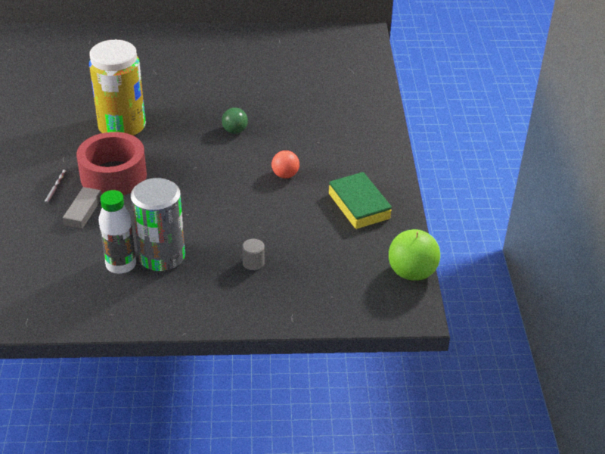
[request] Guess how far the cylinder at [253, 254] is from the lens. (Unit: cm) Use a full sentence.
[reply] The distance between the lens and the cylinder at [253, 254] is 139 cm.
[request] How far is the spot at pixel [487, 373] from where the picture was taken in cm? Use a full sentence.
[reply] In this image, the depth of the spot at pixel [487, 373] is roughly 209 cm.
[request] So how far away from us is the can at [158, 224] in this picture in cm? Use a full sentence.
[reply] The can at [158, 224] is at a depth of 134 cm.
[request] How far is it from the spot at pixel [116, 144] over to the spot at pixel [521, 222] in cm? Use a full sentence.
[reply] Taking depth into account, the spot at pixel [116, 144] and the spot at pixel [521, 222] are 101 cm apart.
